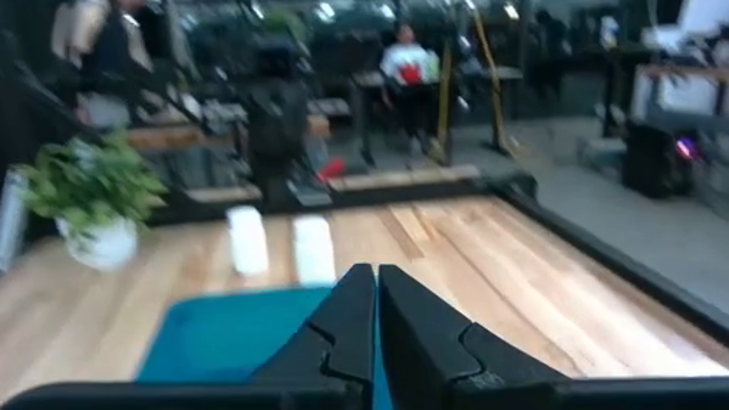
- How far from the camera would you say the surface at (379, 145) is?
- 4.03 meters.
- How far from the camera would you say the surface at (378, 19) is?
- 3.80 meters.
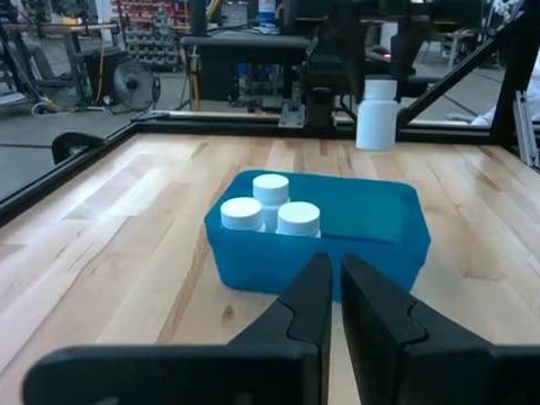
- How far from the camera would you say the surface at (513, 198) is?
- 0.52 meters.
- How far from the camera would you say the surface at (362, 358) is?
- 0.08 meters.
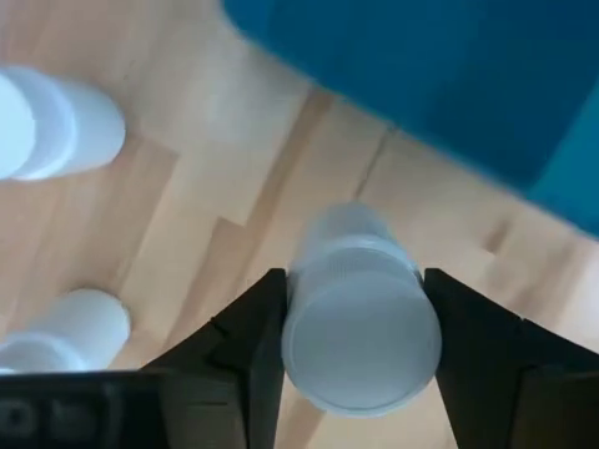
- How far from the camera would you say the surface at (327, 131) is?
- 0.20 meters.
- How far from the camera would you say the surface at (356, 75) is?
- 0.19 meters.
